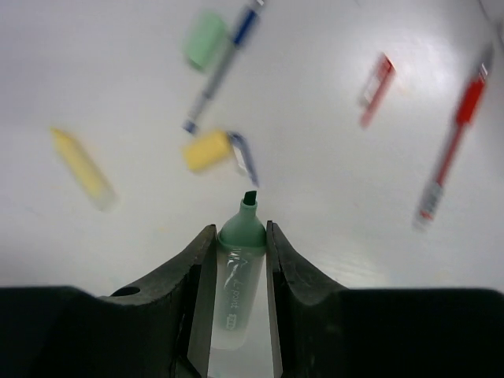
Q: Which is closest to the camera between the blue pen near (249, 20) and the yellow highlighter near (87, 172)?
A: The blue pen.
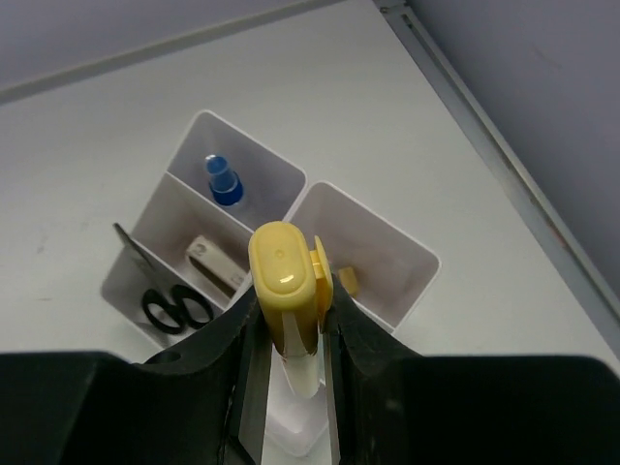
Q: Which is closest to the camera between the yellow highlighter and the white organizer tray?
A: The yellow highlighter.
